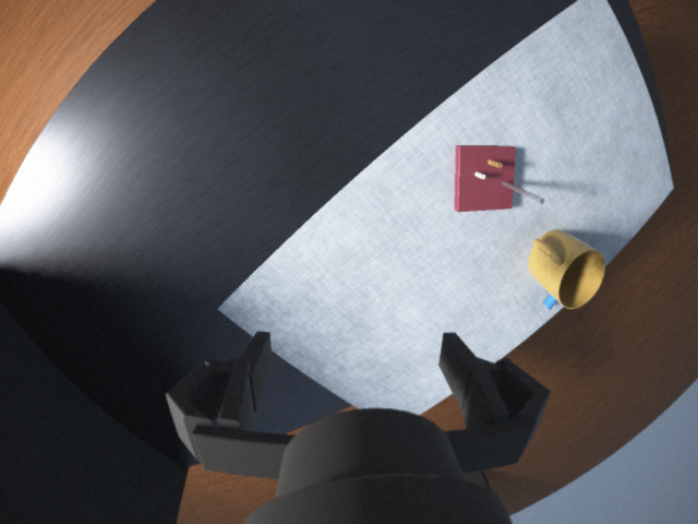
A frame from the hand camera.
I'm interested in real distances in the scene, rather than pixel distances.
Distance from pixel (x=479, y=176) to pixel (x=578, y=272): 20cm
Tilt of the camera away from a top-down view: 26°
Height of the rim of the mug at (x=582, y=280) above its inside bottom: 6cm
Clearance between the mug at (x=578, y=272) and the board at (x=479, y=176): 4cm
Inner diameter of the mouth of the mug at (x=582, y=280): 7cm
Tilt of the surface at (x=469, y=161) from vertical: 90°
